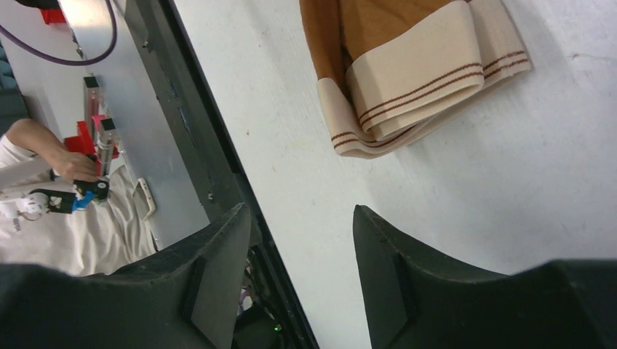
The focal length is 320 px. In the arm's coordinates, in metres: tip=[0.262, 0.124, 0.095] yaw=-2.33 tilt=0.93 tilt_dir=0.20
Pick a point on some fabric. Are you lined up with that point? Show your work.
Fabric: at (412, 57)
Where the gripper would land, going straight down: (397, 169)
Offset right in the picture ~ 0.027 m
Offset up in the picture ~ 0.069 m
Picture right, in the arm's axes = (cos(yaw), sin(yaw)) = (cos(-2.33), sin(-2.33)) = (-0.688, -0.725)
Picture up, in the arm's axes = (-sin(yaw), cos(yaw)) = (0.725, -0.688)
Move = offset right * picture right + offset up * picture up = 0.027 * (-0.688, -0.725) + 0.069 * (0.725, -0.688) = (0.031, -0.067) m
New position = tip + move = (0.262, 0.124) + (0.031, -0.067) = (0.293, 0.057) m
Distance to move = sqrt(0.031**2 + (-0.067)**2) = 0.074 m
Lined up (within 0.02 m)? 0.074 >= 0.02, so no
